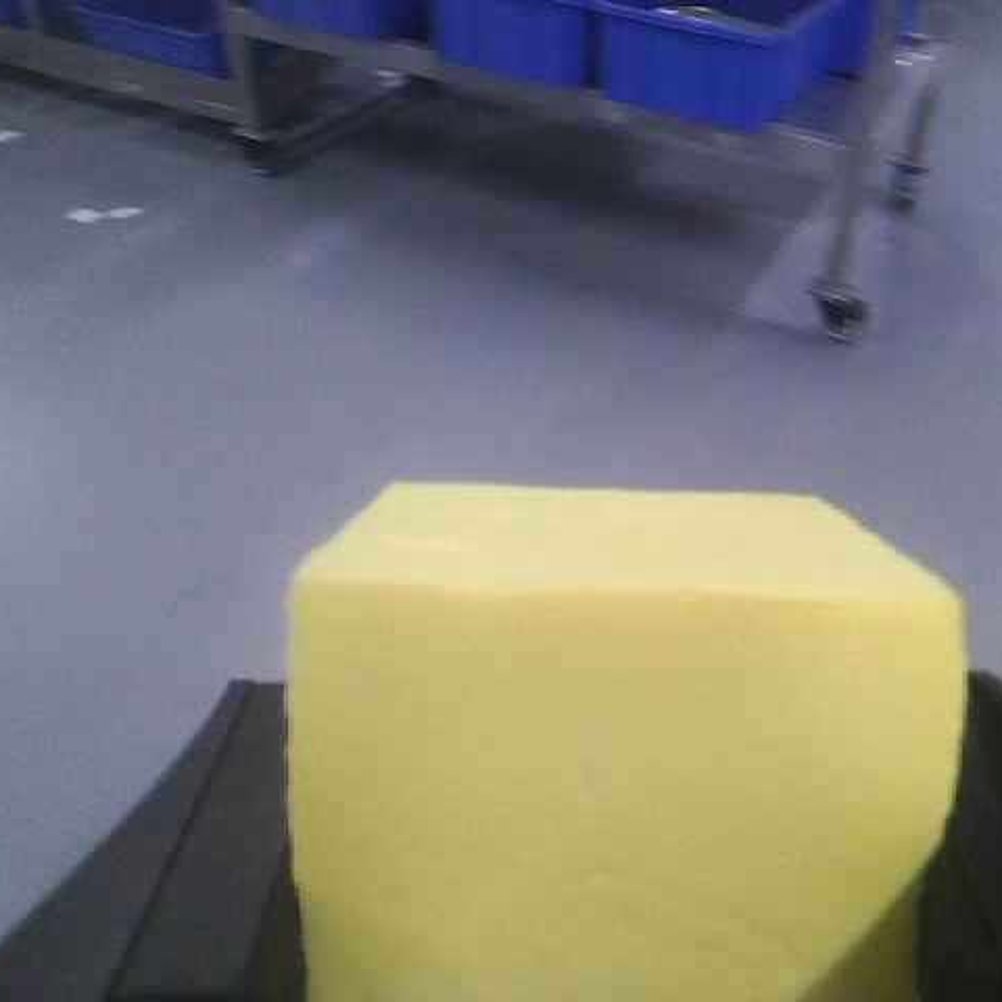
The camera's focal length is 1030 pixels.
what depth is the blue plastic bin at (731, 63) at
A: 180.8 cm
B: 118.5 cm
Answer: A
